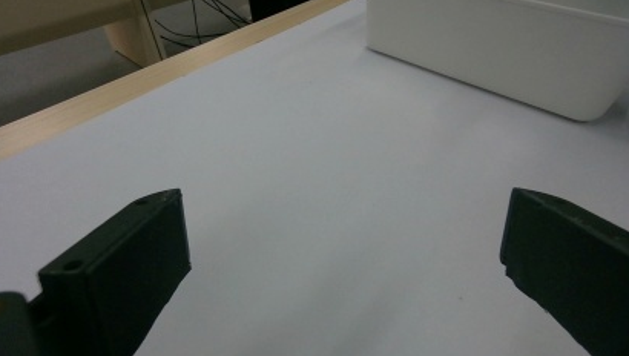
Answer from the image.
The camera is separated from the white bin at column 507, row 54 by 31.9 cm.
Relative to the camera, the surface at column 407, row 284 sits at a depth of 20.8 cm.
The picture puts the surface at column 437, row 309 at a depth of 19.7 cm.
